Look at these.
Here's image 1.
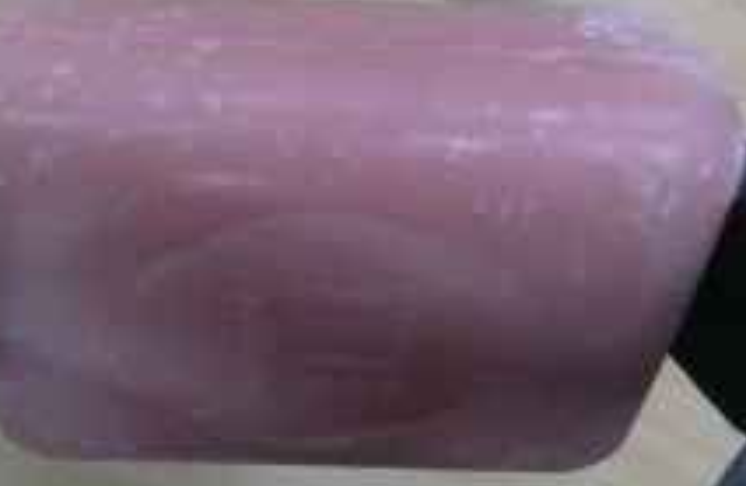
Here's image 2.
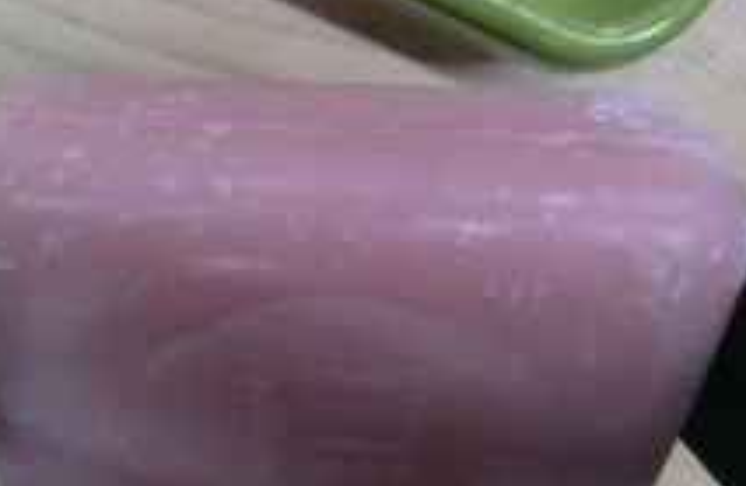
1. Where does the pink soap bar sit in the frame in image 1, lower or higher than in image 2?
higher
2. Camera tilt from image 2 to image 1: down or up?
down
